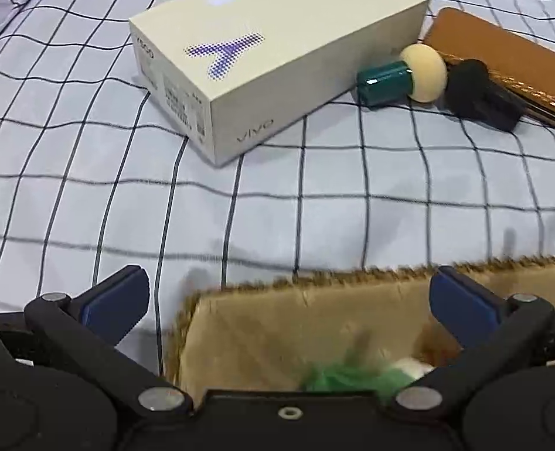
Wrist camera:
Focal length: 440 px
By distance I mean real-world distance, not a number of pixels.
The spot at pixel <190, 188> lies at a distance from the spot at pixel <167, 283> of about 2.0 in.
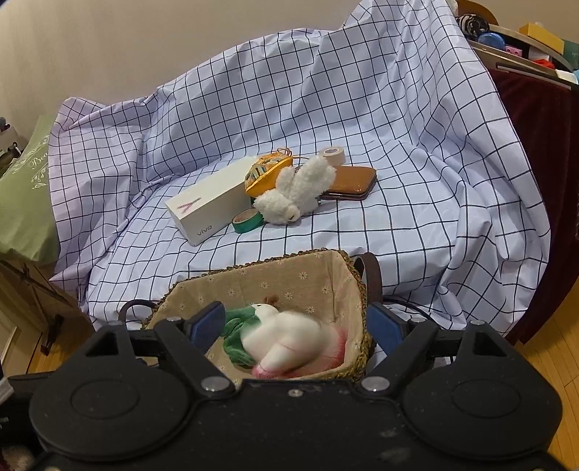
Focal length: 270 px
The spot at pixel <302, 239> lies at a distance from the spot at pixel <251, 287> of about 3.4 in.
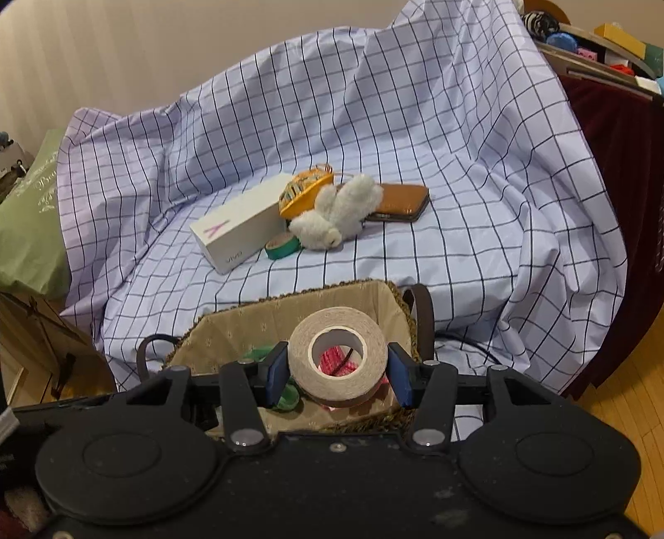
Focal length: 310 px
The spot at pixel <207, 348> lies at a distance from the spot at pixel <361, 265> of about 7.7 in.
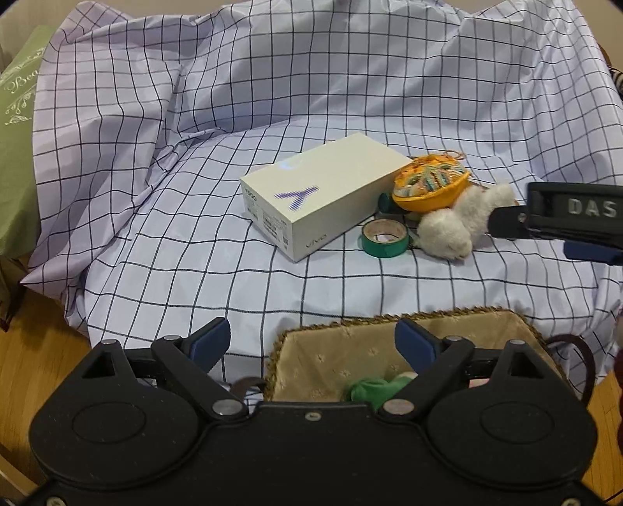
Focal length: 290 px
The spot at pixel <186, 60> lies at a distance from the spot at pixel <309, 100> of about 9.9 in.
